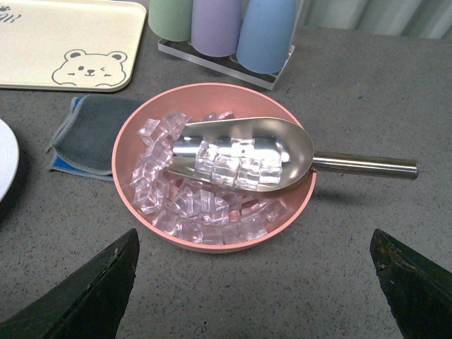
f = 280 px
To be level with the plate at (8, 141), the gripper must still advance 0.231 m.
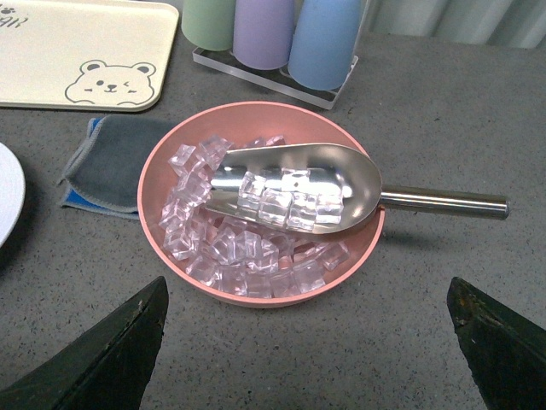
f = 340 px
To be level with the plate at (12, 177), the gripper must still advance 0.226 m.
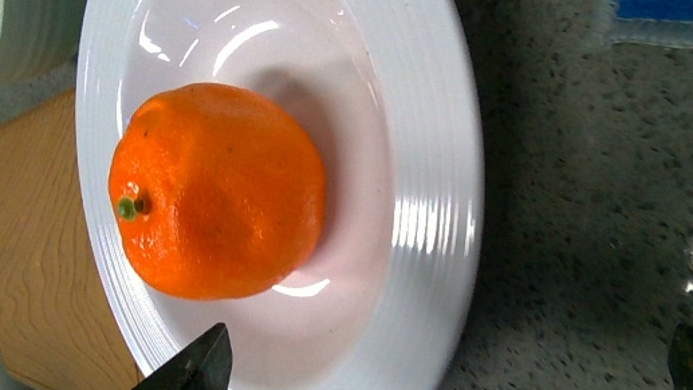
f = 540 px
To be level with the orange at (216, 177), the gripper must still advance 0.061 m.
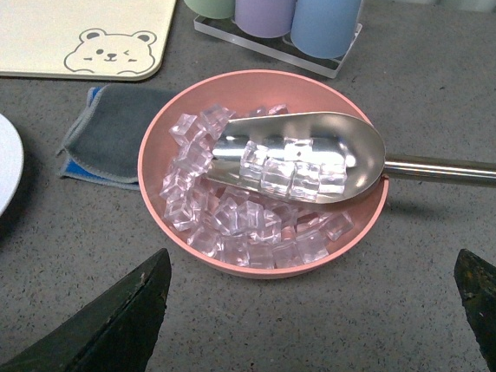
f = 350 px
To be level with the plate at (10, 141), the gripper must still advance 0.232 m.
